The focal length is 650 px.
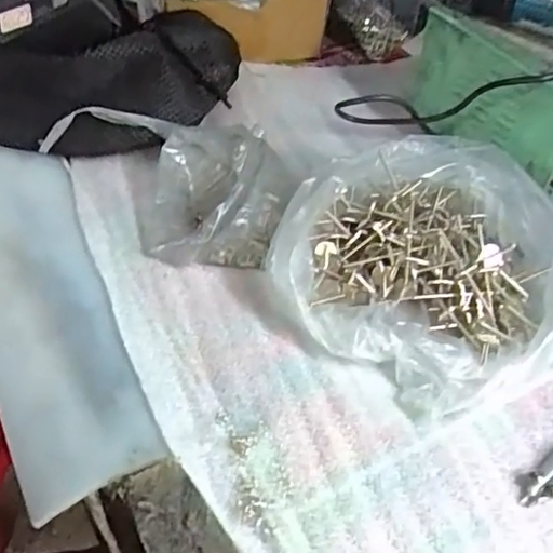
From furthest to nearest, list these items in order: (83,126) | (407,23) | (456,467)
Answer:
(407,23) → (83,126) → (456,467)

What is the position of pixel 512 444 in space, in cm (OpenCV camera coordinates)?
(13.3, 9.5, 36.3)

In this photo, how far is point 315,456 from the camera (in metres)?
0.341

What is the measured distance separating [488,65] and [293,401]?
1.027 ft

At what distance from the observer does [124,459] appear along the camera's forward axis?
0.325m

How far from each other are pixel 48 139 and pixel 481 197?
0.315m

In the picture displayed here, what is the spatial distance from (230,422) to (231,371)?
3.3cm

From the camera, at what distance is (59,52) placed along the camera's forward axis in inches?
18.78

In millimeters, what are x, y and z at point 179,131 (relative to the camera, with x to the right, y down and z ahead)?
(-71, -106, 473)

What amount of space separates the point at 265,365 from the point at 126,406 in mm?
82

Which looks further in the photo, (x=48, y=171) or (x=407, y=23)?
(x=407, y=23)

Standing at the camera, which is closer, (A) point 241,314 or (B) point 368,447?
(B) point 368,447

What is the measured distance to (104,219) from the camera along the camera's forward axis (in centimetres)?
44.5

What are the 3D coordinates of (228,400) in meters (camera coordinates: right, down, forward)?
(-0.027, 0.069, 0.360)

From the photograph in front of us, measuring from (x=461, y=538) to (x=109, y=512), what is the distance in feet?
0.569

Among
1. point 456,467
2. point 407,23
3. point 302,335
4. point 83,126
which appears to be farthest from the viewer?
point 407,23

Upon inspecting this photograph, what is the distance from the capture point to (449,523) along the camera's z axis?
324 mm

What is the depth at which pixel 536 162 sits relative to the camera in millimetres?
489

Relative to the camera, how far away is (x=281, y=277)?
0.397m

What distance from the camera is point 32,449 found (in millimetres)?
332

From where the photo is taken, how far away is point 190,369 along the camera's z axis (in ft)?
1.217

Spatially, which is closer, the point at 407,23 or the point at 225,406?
the point at 225,406

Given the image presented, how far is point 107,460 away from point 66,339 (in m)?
0.085
